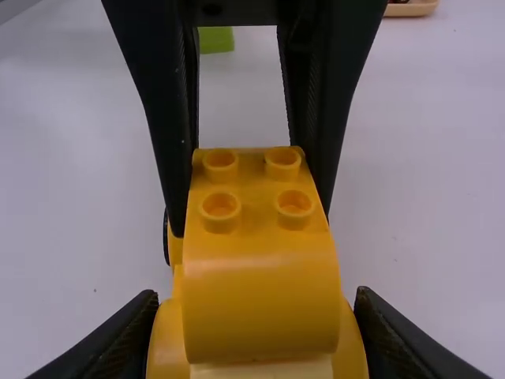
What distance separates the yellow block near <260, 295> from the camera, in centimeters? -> About 6.3 cm.
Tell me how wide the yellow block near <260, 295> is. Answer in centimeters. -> About 3.3 cm.
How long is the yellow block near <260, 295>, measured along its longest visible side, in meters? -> About 0.054 m.
